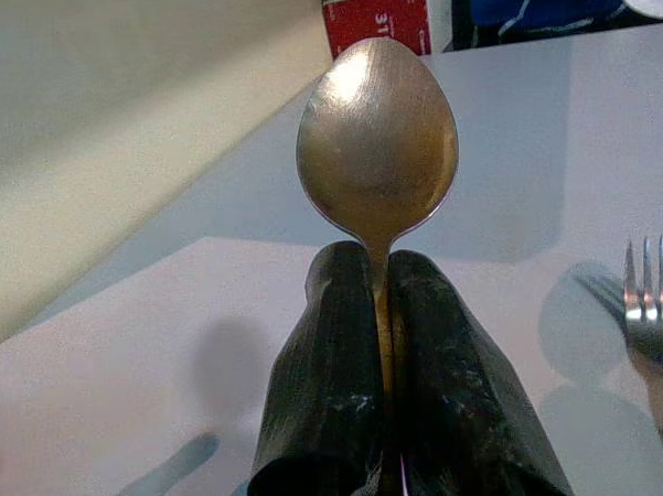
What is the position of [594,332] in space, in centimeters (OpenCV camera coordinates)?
(11.6, 3.7, 19.6)

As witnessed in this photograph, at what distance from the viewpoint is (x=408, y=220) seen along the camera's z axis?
10.2cm

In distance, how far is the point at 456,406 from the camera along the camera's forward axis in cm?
5.7

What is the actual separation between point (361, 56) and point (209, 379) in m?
0.190

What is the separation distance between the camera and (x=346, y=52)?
0.382ft

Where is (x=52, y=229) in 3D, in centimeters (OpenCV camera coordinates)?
(-24.3, -1.6, 39.2)

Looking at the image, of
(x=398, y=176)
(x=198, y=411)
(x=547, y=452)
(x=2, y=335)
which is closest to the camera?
(x=547, y=452)

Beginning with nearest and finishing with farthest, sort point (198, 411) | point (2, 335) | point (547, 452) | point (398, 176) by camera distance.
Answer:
point (547, 452) → point (398, 176) → point (198, 411) → point (2, 335)

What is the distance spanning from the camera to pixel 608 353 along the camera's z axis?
0.607 feet

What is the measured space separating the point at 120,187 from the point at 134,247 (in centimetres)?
6.3

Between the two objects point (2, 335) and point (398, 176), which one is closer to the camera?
point (398, 176)

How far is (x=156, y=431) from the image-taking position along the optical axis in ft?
0.729

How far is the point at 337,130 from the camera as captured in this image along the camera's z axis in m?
0.109

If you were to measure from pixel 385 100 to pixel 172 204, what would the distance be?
0.431m

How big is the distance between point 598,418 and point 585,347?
3.4cm

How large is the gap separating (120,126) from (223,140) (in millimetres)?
135

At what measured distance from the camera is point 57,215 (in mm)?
396

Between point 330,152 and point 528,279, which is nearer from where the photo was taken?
point 330,152

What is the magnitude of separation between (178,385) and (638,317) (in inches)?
8.81

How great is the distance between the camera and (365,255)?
0.290ft

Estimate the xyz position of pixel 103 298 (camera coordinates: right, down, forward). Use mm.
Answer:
(-188, 41, 371)

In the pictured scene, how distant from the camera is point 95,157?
42.5 cm

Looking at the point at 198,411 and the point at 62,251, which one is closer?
the point at 198,411
